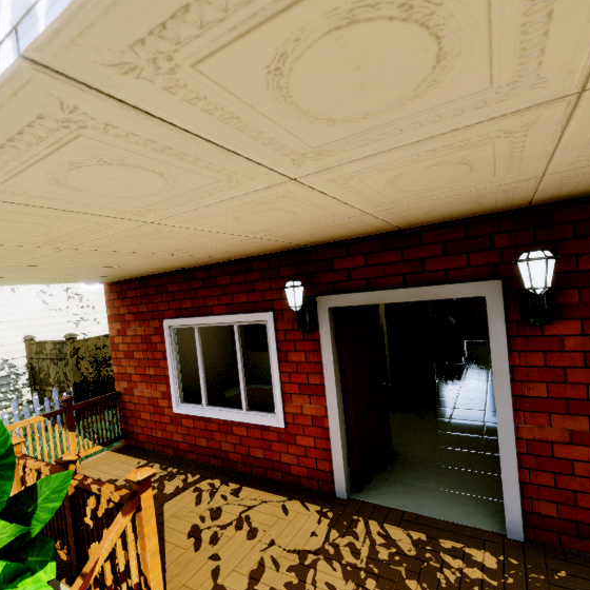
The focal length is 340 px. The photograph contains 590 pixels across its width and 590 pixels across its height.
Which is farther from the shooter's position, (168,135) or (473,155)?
(473,155)

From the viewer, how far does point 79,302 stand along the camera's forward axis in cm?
1313

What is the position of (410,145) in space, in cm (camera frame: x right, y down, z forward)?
(43, -56, 126)

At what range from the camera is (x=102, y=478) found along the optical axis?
470 cm

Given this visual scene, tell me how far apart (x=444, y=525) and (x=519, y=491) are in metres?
0.76

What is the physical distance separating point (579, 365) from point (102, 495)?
3.85 m

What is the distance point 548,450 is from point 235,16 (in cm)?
350

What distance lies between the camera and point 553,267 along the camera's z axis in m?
2.45

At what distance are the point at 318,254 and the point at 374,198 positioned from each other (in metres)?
1.73

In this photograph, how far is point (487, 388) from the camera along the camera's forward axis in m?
6.70

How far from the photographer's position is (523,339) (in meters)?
2.76

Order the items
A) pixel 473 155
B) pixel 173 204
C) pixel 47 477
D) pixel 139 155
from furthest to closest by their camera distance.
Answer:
pixel 47 477 > pixel 173 204 > pixel 473 155 > pixel 139 155

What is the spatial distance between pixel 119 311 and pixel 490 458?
586 cm

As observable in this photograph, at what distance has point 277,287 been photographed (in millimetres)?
4001

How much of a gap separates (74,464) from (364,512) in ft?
9.10

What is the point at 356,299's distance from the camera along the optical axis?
3.45 meters

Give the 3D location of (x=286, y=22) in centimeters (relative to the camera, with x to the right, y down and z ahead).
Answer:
(-2, -51, 64)

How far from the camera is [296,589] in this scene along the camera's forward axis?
2.59 meters

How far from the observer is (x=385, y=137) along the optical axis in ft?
3.84

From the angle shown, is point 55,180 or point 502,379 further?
point 502,379

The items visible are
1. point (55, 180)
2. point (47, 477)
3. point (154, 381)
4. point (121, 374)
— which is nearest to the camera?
point (55, 180)

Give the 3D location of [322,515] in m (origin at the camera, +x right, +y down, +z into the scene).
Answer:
(0.29, 2.27, 3.41)

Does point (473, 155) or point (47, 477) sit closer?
point (473, 155)
